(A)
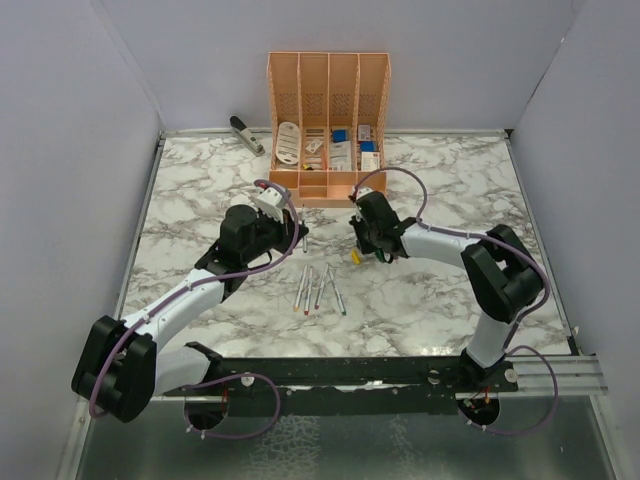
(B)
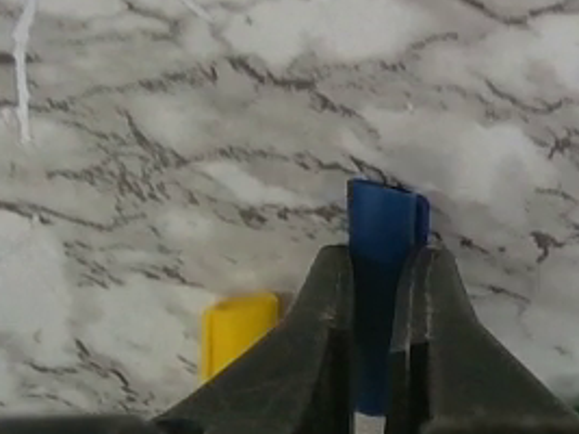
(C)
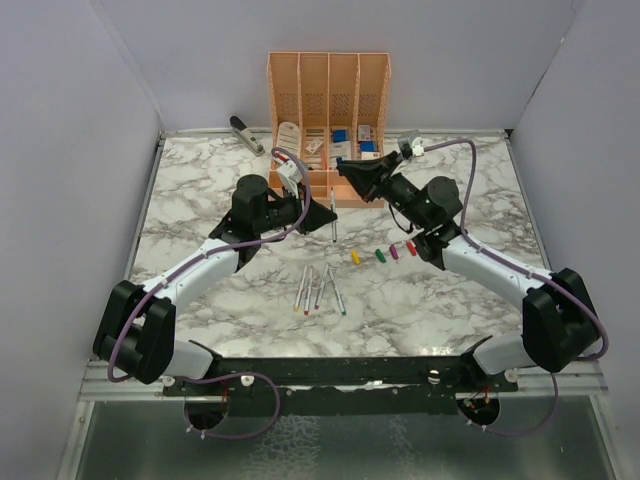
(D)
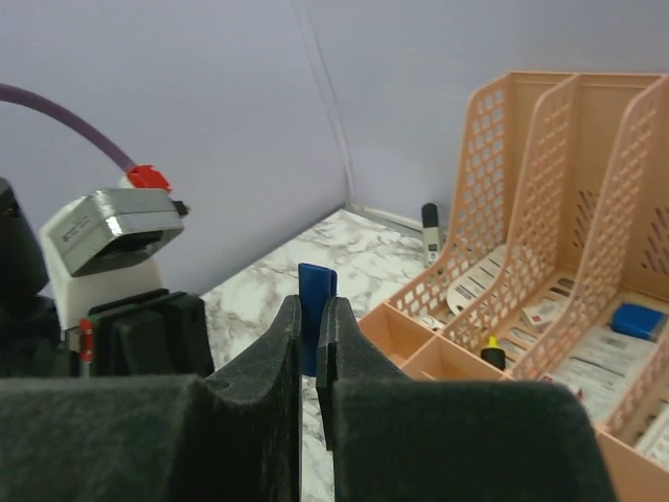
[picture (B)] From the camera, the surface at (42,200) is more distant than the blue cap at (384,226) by 3 centimeters.
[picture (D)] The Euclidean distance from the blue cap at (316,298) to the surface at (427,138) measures 57 centimeters.
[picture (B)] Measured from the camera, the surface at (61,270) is 17 centimeters away.
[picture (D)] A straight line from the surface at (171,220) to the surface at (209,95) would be 55 centimeters long.
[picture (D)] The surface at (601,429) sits 31 centimeters from the camera.
